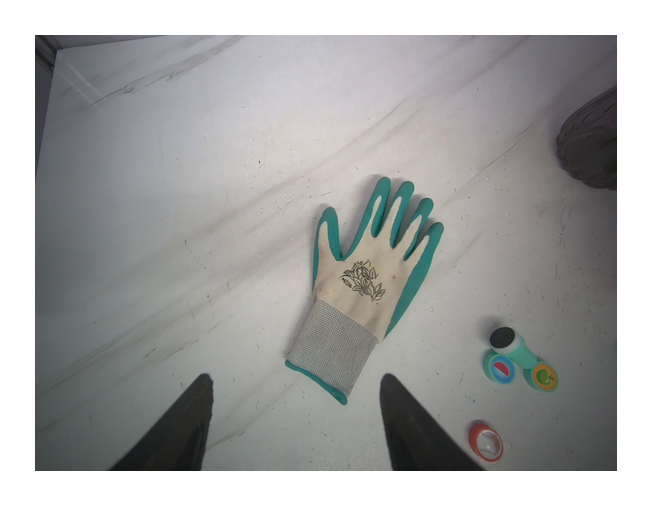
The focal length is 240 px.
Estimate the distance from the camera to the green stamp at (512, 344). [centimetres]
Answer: approximately 24.9cm
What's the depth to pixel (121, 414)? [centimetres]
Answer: approximately 23.1cm
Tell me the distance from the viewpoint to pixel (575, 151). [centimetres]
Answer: approximately 30.5cm
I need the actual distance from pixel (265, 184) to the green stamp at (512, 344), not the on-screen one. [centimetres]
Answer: approximately 29.8cm
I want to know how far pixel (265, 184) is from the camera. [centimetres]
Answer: approximately 29.6cm
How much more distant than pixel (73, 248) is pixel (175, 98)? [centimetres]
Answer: approximately 5.4cm
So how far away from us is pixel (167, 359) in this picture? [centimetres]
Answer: approximately 24.5cm
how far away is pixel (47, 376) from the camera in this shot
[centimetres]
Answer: approximately 23.2cm
